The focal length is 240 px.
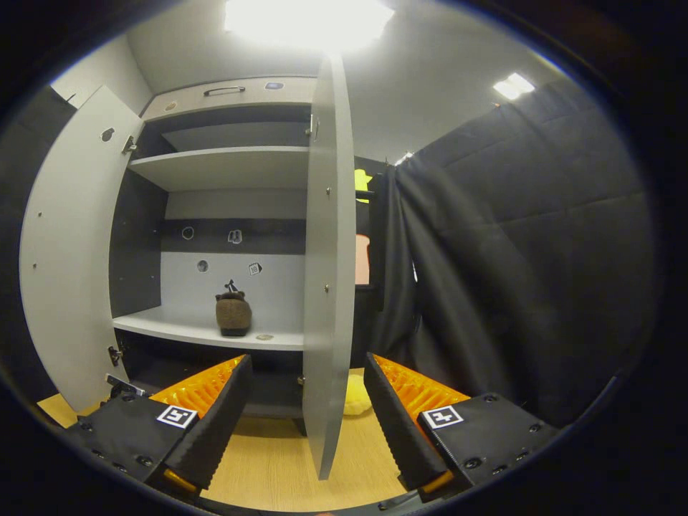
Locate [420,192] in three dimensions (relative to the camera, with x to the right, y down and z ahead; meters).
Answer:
(0.433, -0.408, 1.187)

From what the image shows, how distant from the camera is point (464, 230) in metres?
0.898

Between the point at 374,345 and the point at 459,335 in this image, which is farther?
the point at 374,345

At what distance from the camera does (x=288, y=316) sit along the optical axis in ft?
2.165

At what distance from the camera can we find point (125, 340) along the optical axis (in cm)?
32.8

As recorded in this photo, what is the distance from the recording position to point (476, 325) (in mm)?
803

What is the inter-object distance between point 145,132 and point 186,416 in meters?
0.715

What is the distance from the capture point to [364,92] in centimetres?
122.5

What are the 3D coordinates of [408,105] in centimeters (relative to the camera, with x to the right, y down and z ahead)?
(56.1, -132.5, 136.4)

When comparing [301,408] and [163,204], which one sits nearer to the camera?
[301,408]

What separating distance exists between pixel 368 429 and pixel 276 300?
0.582m

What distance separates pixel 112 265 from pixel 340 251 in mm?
541

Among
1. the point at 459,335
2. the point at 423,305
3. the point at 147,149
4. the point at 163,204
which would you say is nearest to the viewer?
the point at 147,149

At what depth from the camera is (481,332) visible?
772 millimetres

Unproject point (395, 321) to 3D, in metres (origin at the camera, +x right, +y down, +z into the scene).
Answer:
(0.288, 0.382, 1.178)

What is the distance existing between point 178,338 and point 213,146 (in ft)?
2.143

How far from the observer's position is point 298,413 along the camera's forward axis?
380mm

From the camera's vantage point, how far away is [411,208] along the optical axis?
4.198ft

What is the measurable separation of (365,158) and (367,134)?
0.240 m

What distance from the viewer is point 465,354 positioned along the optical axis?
800mm

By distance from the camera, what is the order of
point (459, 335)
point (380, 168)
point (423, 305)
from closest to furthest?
point (459, 335) → point (423, 305) → point (380, 168)

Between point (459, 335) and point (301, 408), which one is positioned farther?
point (459, 335)

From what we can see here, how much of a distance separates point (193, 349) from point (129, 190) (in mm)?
586
